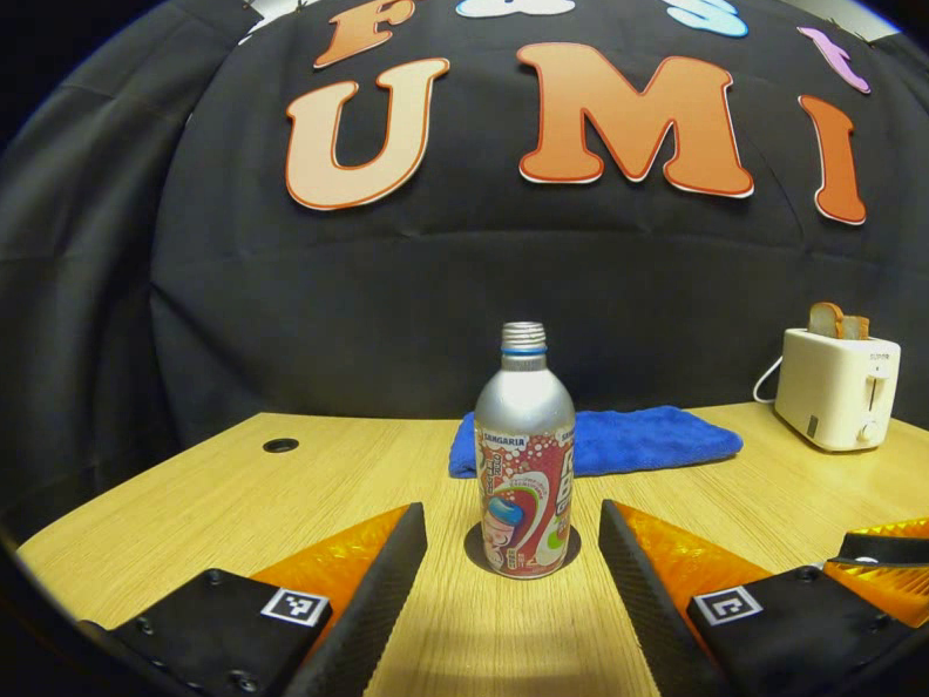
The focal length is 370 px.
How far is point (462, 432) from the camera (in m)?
0.433
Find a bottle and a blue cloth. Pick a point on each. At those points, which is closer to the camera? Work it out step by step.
Bottle: at (522, 412), depth ≈ 18.8 cm
Blue cloth: at (658, 438), depth ≈ 39.7 cm
Comparison: 18.8 < 39.7
Answer: bottle
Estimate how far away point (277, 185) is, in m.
0.469
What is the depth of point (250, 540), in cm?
22.0
